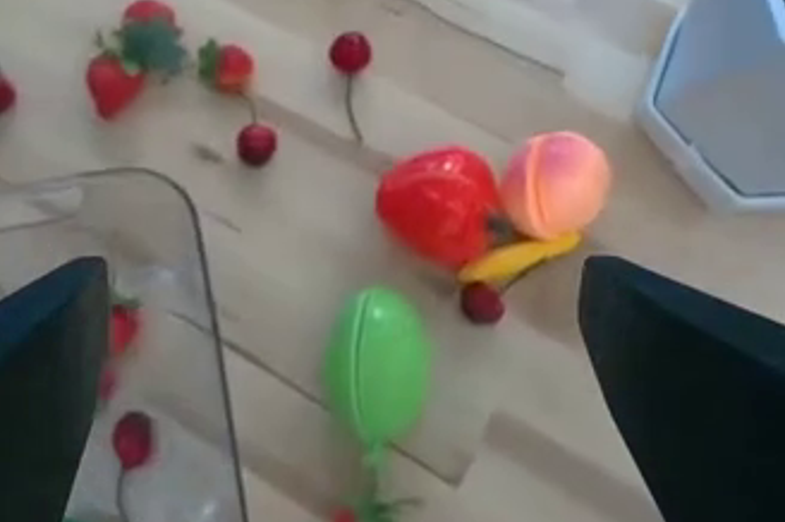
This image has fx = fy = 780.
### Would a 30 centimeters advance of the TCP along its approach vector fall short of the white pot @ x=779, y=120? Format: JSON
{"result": false}

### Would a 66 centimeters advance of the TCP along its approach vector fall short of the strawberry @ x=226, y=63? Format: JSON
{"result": false}

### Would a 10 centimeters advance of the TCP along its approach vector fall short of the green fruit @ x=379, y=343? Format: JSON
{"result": true}

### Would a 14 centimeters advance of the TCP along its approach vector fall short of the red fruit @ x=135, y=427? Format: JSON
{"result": true}

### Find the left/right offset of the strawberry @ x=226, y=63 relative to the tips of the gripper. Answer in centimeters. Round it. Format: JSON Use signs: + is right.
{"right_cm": -5}

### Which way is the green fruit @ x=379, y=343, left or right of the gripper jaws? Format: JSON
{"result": "right"}

